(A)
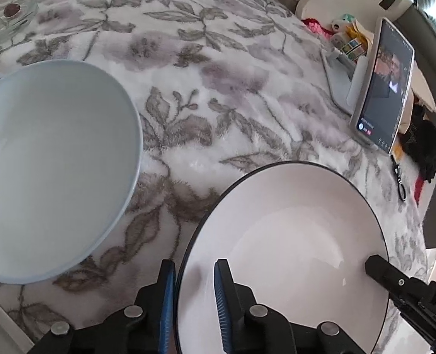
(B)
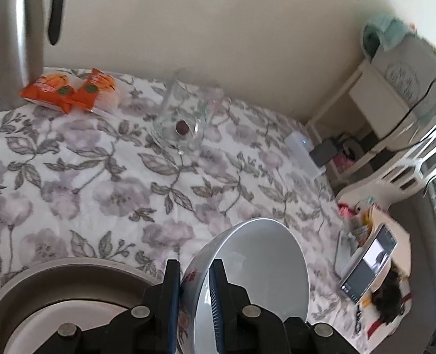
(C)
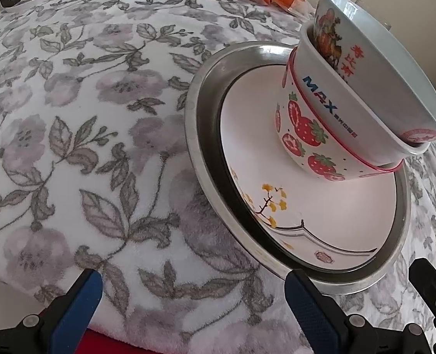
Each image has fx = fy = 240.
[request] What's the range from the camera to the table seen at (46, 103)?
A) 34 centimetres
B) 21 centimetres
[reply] B
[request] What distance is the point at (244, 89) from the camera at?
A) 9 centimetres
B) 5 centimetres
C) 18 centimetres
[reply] C
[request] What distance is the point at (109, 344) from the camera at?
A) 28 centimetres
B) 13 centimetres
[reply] B
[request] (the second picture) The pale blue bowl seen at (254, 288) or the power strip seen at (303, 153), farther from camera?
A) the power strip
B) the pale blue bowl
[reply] A
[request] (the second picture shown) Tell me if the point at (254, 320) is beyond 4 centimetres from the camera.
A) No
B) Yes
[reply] B
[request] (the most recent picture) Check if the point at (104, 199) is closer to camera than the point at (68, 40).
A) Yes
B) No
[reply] A
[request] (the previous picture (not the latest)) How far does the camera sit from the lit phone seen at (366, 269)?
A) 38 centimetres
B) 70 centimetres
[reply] A
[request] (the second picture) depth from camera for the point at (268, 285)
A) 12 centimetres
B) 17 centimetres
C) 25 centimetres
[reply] B
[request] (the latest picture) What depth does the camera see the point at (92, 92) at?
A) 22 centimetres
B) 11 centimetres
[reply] A
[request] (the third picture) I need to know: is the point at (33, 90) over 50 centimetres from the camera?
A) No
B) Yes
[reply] A
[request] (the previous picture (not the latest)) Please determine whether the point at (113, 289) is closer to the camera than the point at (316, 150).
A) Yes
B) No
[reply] A
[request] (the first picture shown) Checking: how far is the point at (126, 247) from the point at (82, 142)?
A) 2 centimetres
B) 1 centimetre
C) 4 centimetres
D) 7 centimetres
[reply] D
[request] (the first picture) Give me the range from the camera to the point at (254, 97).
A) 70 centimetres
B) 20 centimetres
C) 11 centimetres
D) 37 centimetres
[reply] B
